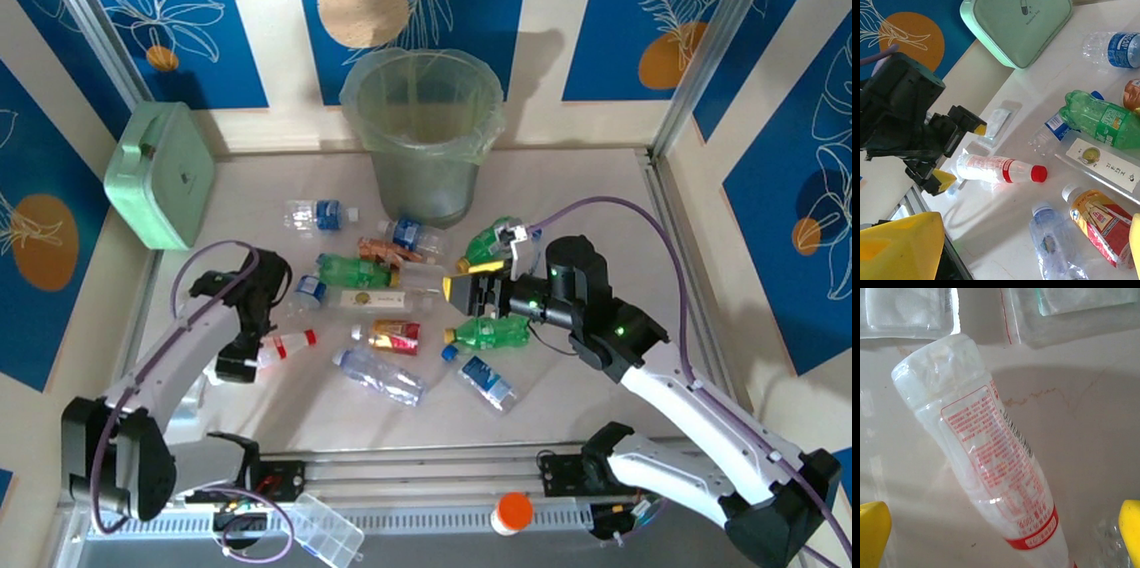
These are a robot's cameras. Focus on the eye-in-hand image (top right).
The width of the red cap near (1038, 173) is 3.1 cm.
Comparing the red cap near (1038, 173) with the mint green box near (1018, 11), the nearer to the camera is the red cap.
